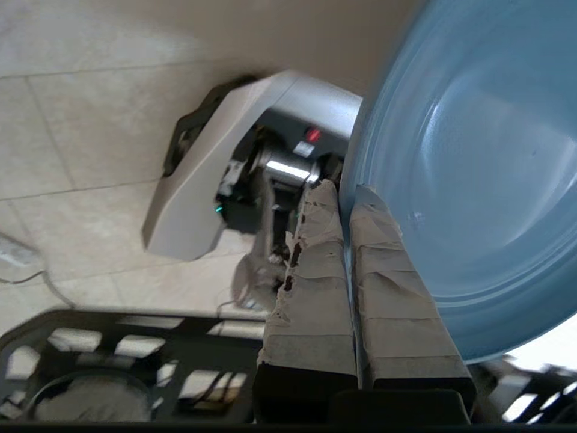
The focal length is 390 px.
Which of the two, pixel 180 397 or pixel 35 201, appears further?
pixel 35 201

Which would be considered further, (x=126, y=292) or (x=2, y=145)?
(x=126, y=292)

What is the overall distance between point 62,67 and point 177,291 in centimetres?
80.4

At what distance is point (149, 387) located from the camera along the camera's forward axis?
335 millimetres

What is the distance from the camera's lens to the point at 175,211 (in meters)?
0.971

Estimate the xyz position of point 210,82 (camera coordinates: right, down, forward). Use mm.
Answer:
(-202, -350, 1031)

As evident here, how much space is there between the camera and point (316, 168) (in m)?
1.012

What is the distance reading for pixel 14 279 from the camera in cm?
129.2

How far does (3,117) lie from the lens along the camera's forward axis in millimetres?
1005

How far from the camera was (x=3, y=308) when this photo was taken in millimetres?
1355

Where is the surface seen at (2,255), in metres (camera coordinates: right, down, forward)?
(-0.859, 0.119, 1.212)

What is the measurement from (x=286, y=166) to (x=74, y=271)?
0.833 meters

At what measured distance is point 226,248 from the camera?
4.450 feet

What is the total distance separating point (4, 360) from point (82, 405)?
8.0 centimetres

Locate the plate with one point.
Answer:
[514,151]

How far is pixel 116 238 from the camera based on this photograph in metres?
1.268

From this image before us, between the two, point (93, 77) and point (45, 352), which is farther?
point (93, 77)

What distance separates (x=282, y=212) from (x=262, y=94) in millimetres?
308
